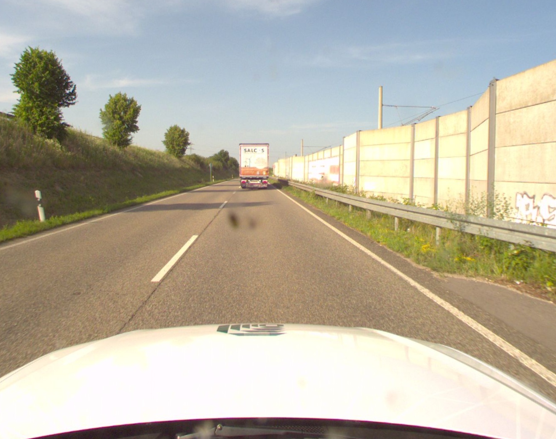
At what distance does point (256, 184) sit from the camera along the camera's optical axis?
119 ft

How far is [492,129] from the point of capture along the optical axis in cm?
1288

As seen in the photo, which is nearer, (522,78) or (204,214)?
(522,78)

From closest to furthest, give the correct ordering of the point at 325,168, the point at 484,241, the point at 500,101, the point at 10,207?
the point at 484,241 < the point at 500,101 < the point at 10,207 < the point at 325,168

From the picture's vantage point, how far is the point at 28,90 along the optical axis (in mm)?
23668

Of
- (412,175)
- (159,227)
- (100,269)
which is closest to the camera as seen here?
(100,269)

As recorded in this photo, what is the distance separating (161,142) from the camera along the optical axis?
70312 mm

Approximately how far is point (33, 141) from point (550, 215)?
24.0 metres

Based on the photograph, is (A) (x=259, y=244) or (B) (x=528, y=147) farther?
(B) (x=528, y=147)

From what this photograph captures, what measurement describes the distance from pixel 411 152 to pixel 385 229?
14.0 meters

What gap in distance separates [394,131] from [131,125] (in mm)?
27037

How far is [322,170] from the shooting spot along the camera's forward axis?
5400 cm

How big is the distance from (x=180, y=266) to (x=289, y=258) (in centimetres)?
192

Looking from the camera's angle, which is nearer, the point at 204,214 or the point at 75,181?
the point at 204,214

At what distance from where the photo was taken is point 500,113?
12.5m

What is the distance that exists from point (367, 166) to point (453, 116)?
28.4 ft

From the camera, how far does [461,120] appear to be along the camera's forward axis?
18410mm

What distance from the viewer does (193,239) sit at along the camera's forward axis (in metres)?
9.20

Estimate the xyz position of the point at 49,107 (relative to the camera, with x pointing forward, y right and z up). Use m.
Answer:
(23.77, -14.35, 6.84)

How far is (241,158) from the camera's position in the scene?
1364 inches

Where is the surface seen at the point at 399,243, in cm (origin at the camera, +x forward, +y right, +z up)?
(827, 230, -42)

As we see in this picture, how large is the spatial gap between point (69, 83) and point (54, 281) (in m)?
25.0

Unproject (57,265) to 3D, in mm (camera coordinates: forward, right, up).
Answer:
(6303, -3496, -710)
